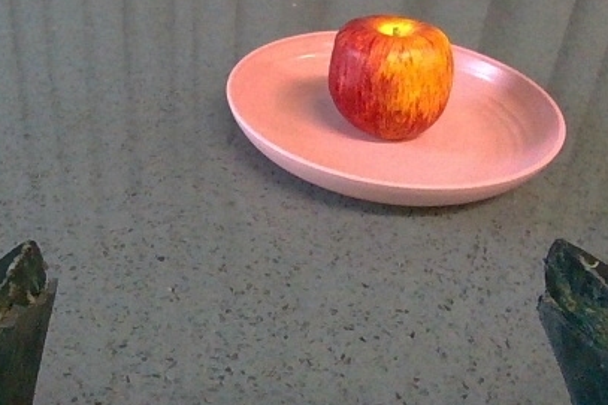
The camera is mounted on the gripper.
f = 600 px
Q: Point to a plate, then give the depth in mm. Answer in JSON.
A: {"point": [277, 106], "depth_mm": 379}
